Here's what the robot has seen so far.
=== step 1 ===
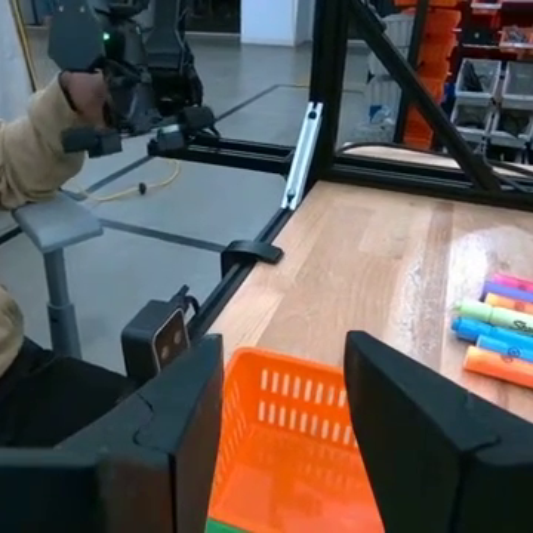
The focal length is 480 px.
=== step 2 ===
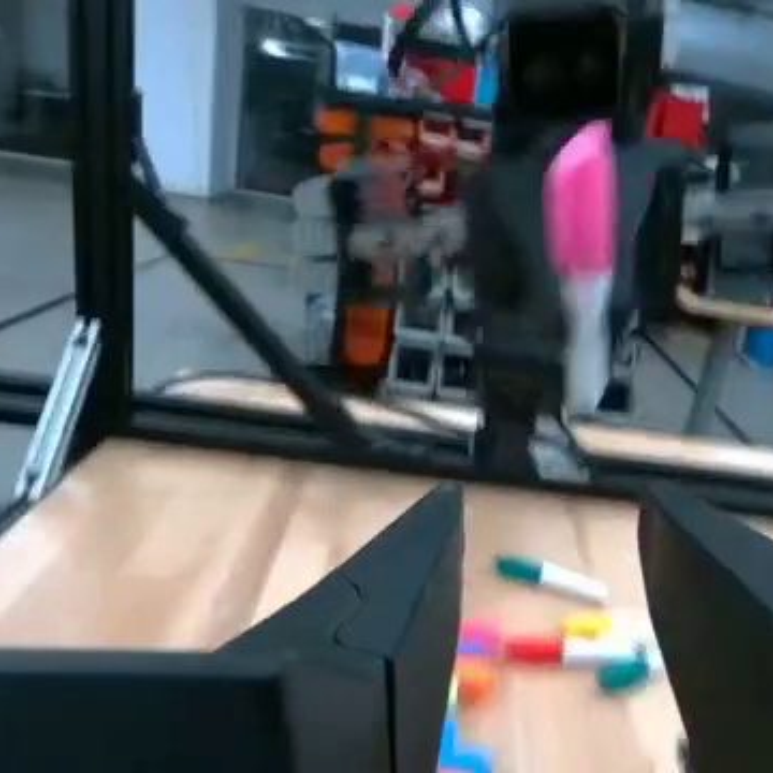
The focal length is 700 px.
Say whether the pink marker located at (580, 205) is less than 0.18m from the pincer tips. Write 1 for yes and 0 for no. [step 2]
1
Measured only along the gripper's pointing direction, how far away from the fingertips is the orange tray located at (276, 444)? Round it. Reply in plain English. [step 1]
Looking down the gripper's axis, the fingertips are behind the orange tray located at (276, 444) by 0.15m.
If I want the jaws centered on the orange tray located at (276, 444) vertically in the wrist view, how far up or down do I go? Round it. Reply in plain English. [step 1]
Relative to where the jaws point in the wrist view, the orange tray located at (276, 444) is 0.15m down.
